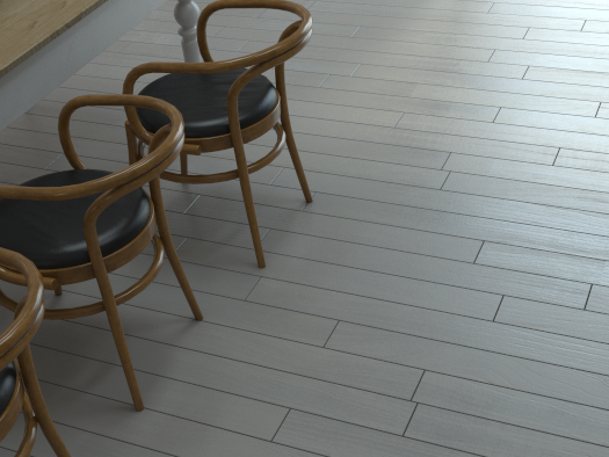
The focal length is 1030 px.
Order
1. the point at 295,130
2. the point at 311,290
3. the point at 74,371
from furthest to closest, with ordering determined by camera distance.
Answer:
the point at 295,130
the point at 311,290
the point at 74,371

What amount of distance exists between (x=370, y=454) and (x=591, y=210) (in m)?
1.31

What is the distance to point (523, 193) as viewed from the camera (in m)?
3.56

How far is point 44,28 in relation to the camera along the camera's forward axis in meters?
2.98

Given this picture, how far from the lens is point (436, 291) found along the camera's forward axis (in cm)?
313

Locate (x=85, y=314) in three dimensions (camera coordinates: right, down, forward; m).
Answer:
(-0.57, 0.22, 2.62)

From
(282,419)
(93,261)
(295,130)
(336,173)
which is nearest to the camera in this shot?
(93,261)

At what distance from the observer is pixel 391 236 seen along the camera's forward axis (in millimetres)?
3388

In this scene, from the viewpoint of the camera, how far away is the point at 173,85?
10.9ft

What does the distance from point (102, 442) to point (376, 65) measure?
93.6 inches

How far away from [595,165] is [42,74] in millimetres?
1923

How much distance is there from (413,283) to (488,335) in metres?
0.32

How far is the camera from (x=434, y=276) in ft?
10.5

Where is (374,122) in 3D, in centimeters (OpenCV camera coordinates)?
(27, -41, 406)

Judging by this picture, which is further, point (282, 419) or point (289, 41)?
point (289, 41)

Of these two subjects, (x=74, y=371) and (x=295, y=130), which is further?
(x=295, y=130)

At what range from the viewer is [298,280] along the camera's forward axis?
3.21 metres

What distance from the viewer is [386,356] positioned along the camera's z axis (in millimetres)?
2887

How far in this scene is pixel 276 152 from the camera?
10.7 ft

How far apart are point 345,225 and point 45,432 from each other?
4.73 ft

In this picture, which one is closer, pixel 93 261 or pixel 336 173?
pixel 93 261

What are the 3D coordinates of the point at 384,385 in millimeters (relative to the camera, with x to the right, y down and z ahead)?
(214, 424, 2788)

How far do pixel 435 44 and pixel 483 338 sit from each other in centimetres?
204
